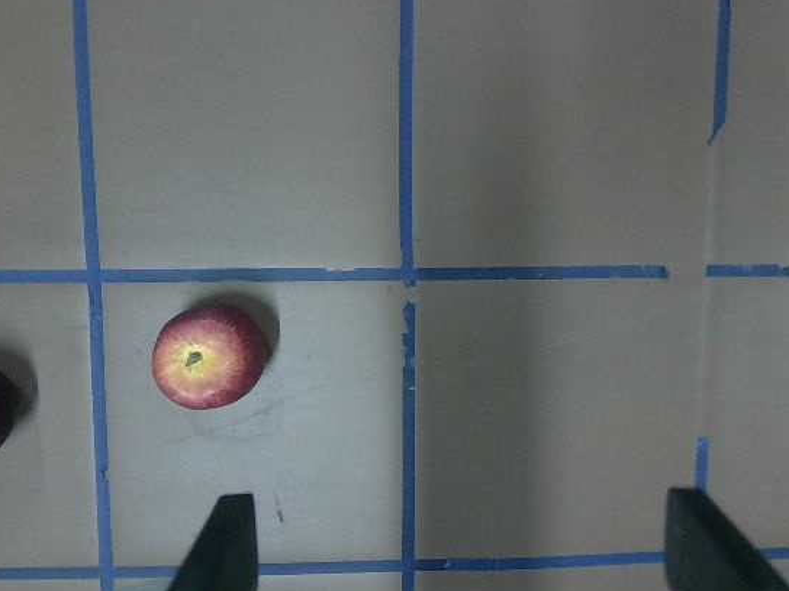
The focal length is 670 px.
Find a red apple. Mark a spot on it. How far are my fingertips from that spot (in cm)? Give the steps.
Where the fingertips would meet: at (456, 505), depth ≈ 16.0 cm
Red apple: at (212, 348), depth ≈ 45.8 cm
Ahead = object depth − fingertip depth = 45.8 − 16.0 = 29.8 cm
Right of the fingertips ≈ -14.3 cm
Down from the fingertips ≈ -0.1 cm
Straight-line distance = √(ahead² + right² + down²) = √(29.8² + (-14.3)² + (-0.1)²) = 33.1 cm
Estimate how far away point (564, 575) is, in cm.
55.1
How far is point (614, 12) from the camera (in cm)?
50.7
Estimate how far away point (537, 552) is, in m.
0.548
